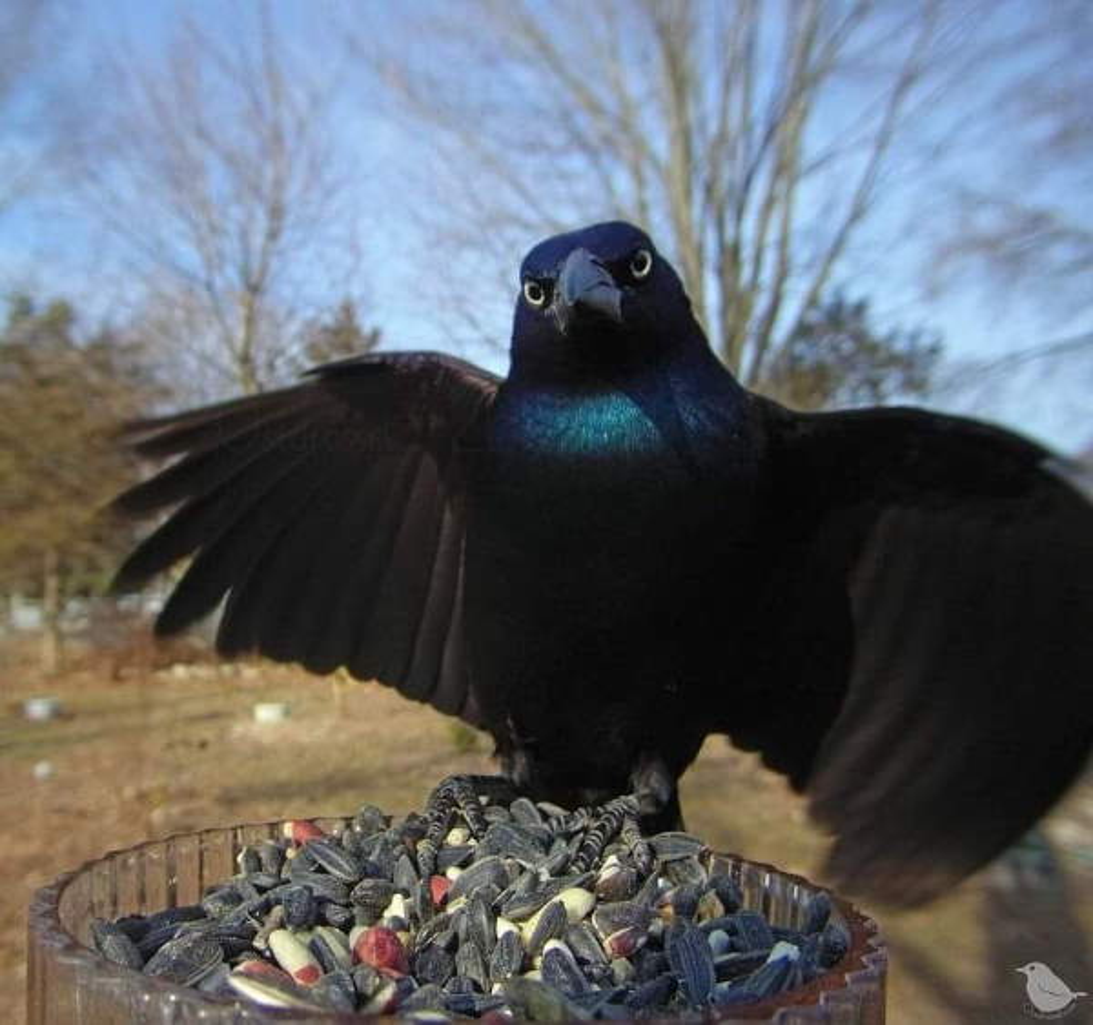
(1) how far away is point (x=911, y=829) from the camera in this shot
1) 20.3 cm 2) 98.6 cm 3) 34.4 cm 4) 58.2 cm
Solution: 3)
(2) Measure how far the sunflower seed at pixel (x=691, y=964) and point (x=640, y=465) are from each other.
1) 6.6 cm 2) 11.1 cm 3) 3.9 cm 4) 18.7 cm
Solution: 2)
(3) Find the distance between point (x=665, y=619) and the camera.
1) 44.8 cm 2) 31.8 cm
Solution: 2)
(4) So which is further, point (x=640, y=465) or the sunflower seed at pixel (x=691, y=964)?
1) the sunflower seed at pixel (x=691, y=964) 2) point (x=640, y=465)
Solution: 2)
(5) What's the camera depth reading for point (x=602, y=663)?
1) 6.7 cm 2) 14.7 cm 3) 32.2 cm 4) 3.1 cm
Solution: 3)
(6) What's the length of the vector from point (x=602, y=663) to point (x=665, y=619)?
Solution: 1.6 cm
